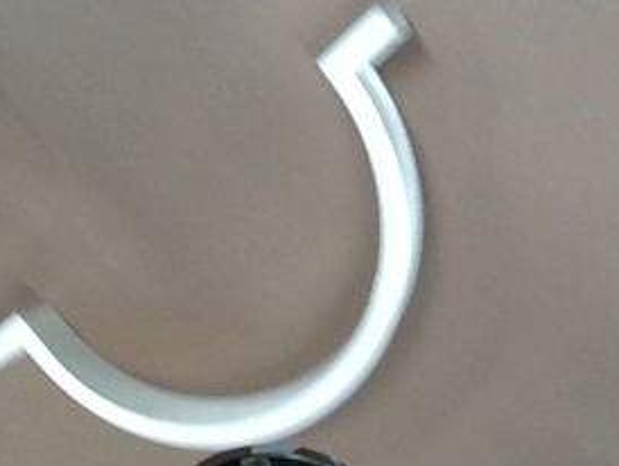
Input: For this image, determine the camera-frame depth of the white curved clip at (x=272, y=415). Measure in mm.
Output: 303
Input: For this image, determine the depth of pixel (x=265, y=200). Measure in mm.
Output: 312
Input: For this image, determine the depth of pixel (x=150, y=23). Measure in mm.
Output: 309
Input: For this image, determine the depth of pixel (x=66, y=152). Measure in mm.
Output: 329
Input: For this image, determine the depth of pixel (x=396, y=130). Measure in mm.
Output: 279
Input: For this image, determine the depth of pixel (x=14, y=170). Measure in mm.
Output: 337
